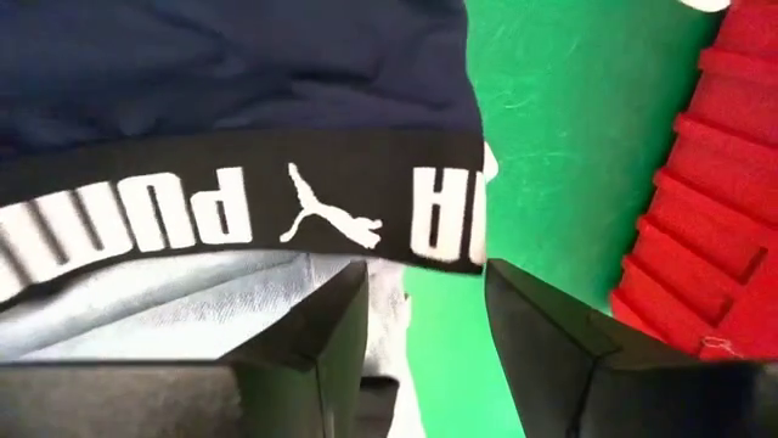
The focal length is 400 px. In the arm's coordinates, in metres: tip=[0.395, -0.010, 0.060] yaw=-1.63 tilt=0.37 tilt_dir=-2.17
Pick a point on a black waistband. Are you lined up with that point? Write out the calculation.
Black waistband: pixel (360, 217)
Spot straight below the gripper: (358, 181)
Gap right in the picture ~ -0.006 m
Gap up in the picture ~ -0.003 m
Picture right, in the arm's axes = (cos(yaw), sin(yaw)) = (cos(-1.63), sin(-1.63)) = (-0.059, -0.998)
Picture up, in the arm's axes = (-sin(yaw), cos(yaw)) = (0.998, -0.059)
Move = gap right * picture right + gap up * picture up = -0.006 * (-0.059, -0.998) + (-0.003) * (0.998, -0.059) = (-0.003, 0.006) m
New position = tip + move = (0.395, -0.010) + (-0.003, 0.006) = (0.392, -0.004) m
Distance to move = sqrt((-0.003)**2 + 0.006**2) = 0.007 m
Lined up (within 0.02 m)? 0.007 < 0.02, so yes
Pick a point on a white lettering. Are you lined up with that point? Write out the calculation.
White lettering: pixel (227, 195)
Spot straight below the gripper: (358, 181)
Gap right in the picture ~ -0.051 m
Gap up in the picture ~ 0.008 m, ignoring height (the point only appears below the landing spot because of the viewpoint)
Picture right, in the arm's axes = (cos(yaw), sin(yaw)) = (cos(-1.63), sin(-1.63)) = (-0.059, -0.998)
Picture up, in the arm's axes = (-sin(yaw), cos(yaw)) = (0.998, -0.059)
Move = gap right * picture right + gap up * picture up = -0.051 * (-0.059, -0.998) + 0.008 * (0.998, -0.059) = (0.011, 0.050) m
New position = tip + move = (0.395, -0.010) + (0.011, 0.050) = (0.406, 0.040) m
Distance to move = sqrt(0.011**2 + 0.050**2) = 0.051 m
Lined up (within 0.02 m)? 0.051 >= 0.02, so no
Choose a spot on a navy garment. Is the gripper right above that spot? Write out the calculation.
Navy garment: pixel (123, 68)
Spot straight below the gripper: (358, 181)
Gap right in the picture ~ -0.072 m
Gap up in the picture ~ 0.051 m
Picture right, in the arm's axes = (cos(yaw), sin(yaw)) = (cos(-1.63), sin(-1.63)) = (-0.059, -0.998)
Picture up, in the arm's axes = (-sin(yaw), cos(yaw)) = (0.998, -0.059)
Move = gap right * picture right + gap up * picture up = -0.072 * (-0.059, -0.998) + 0.051 * (0.998, -0.059) = (0.055, 0.069) m
New position = tip + move = (0.395, -0.010) + (0.055, 0.069) = (0.450, 0.059) m
Distance to move = sqrt(0.055**2 + 0.069**2) = 0.088 m
Lined up (within 0.02 m)? 0.088 >= 0.02, so no
